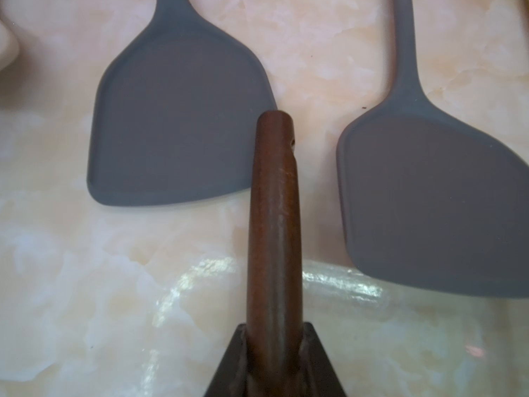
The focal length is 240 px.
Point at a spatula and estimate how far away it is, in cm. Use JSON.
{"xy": [437, 232], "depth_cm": 11.6}
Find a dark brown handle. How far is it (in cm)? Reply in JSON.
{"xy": [278, 385], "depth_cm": 7.2}
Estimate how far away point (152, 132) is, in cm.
12.1
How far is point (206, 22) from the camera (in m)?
0.136
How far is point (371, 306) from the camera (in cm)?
11.4
